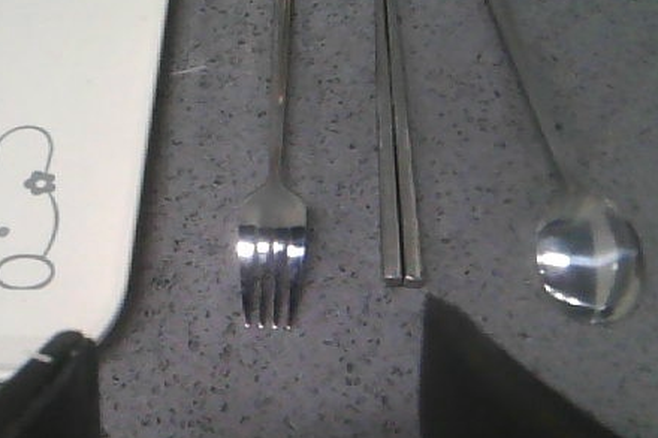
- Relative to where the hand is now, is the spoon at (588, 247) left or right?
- Right
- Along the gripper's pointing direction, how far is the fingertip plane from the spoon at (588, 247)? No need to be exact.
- About 14 centimetres
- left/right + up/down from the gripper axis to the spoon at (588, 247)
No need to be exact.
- Right 12 centimetres, down 4 centimetres
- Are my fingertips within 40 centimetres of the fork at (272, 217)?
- Yes
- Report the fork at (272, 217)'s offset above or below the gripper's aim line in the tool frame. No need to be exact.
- Down 4 centimetres
